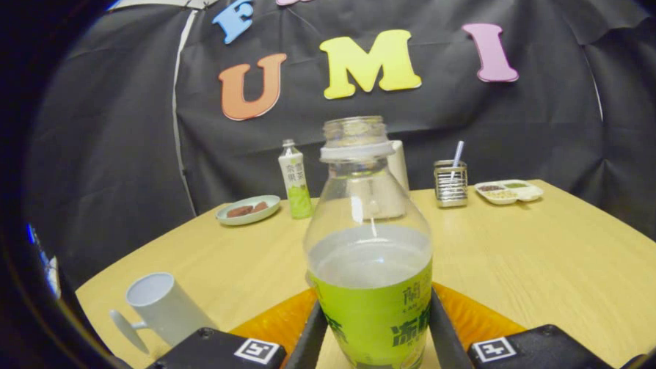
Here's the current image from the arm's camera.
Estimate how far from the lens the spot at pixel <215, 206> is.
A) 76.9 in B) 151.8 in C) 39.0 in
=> C)
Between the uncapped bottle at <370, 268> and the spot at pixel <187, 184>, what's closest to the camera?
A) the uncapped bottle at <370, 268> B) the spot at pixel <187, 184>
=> A)
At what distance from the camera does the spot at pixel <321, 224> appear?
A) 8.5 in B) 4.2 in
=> B)
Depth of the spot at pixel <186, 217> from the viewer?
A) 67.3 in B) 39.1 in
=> B)
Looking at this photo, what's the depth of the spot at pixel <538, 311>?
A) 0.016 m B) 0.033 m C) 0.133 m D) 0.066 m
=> C)
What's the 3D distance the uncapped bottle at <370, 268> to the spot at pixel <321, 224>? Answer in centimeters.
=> 3.1 cm
